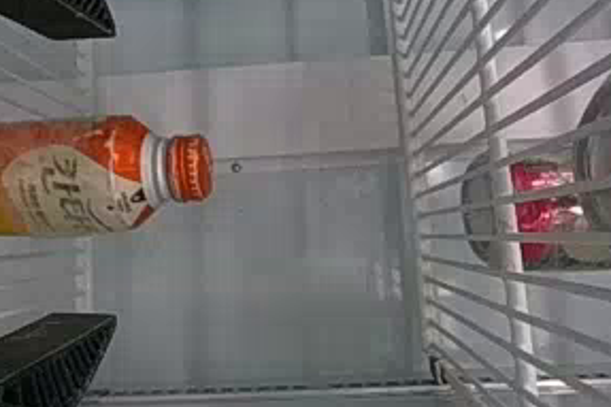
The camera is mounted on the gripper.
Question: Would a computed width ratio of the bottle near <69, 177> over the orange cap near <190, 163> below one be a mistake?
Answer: yes

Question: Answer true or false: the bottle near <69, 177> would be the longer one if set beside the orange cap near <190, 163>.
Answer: true

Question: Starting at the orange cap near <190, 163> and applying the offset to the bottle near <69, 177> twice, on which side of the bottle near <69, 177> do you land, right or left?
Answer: left

